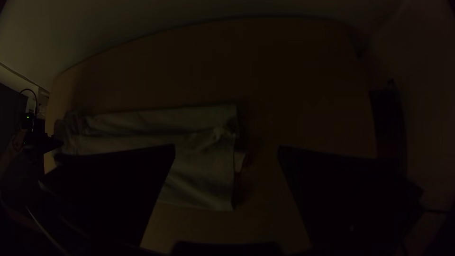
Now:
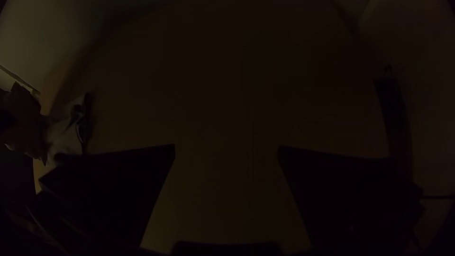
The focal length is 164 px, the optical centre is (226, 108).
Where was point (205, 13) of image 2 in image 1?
[234, 40]
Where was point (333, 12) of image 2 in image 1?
[350, 47]
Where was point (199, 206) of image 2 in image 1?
[231, 216]
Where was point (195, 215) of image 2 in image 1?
[227, 223]
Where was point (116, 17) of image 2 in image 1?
[136, 28]
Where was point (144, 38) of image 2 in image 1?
[172, 59]
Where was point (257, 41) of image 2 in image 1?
[283, 79]
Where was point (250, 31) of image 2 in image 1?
[277, 68]
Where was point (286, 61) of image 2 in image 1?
[306, 101]
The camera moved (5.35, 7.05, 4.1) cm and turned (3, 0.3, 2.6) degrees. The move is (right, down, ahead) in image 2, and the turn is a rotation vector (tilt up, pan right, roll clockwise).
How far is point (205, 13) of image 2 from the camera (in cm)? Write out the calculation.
In image 1: (234, 40)
Lens distortion: too large to triangulate
Estimated depth: about 30.2 cm
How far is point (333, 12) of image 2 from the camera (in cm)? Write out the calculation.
In image 1: (350, 47)
Lens distortion: too large to triangulate
Estimated depth: about 26.5 cm
